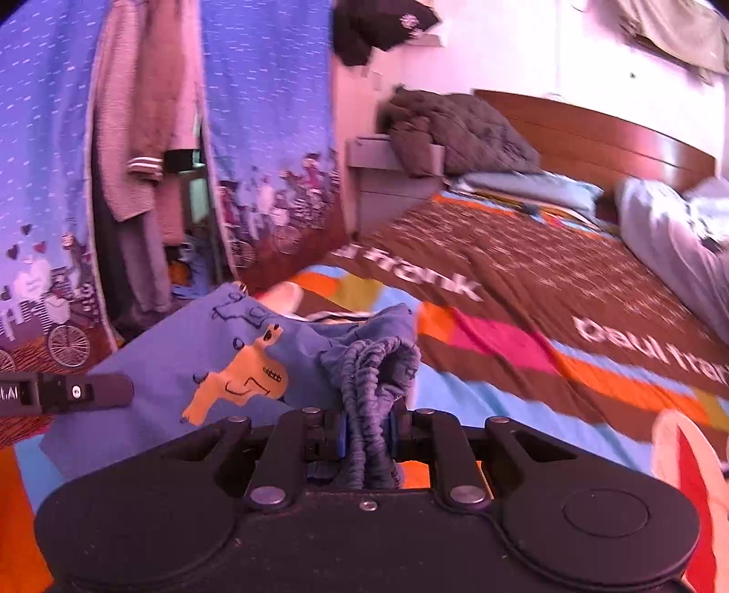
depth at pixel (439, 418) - 9 cm.
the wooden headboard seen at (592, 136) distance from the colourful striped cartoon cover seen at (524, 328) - 151 cm.
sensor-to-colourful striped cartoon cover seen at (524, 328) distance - 45 cm.
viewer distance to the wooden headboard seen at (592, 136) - 126 cm.
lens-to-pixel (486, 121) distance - 137 cm.
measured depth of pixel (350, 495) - 6 cm.
